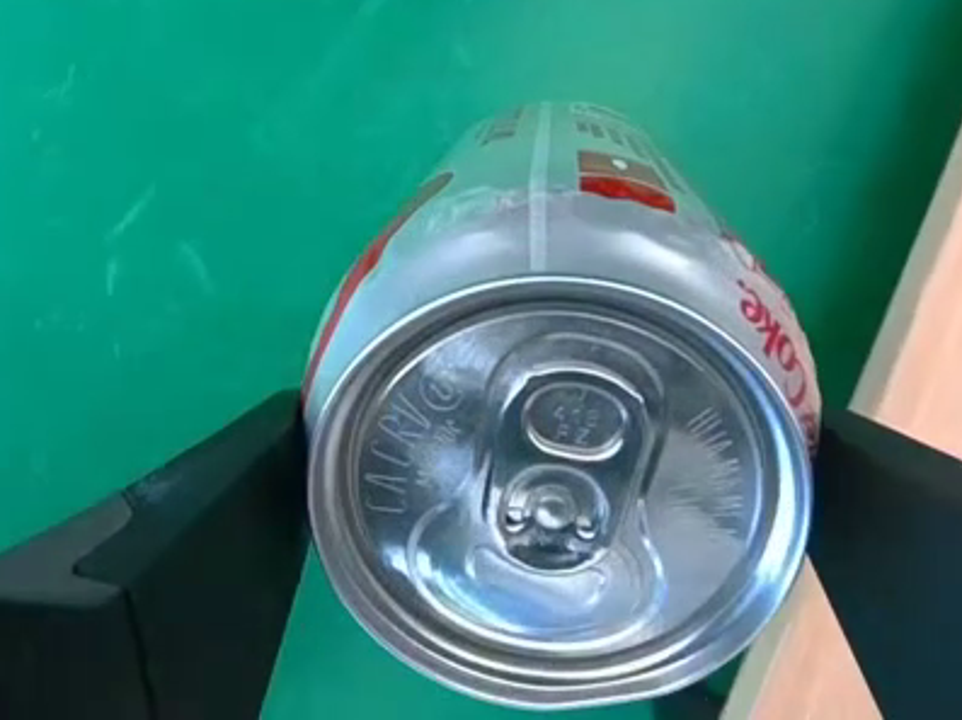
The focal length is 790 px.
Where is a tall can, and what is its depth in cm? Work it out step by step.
Location: (563, 393)
Endpoints: (369, 245), (756, 632)
Size in pixels = sqrt((756 - 369)^2 + (632 - 245)^2) = 547 px
Actual size ≈ 6.5 cm
Depth = focal length * actual size / size in pixels = 790 * 6.5 / 547 = 9.4 cm
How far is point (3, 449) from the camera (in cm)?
21.2
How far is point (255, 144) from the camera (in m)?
0.22
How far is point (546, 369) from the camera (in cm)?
8.5
